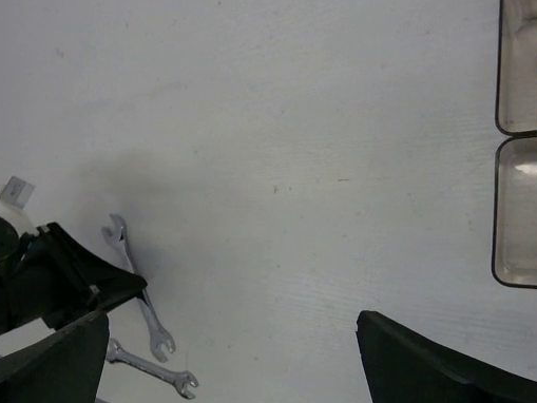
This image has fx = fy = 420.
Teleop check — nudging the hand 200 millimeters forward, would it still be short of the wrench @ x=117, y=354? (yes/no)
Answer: no
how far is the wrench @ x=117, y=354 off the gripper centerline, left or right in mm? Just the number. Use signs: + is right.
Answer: -143
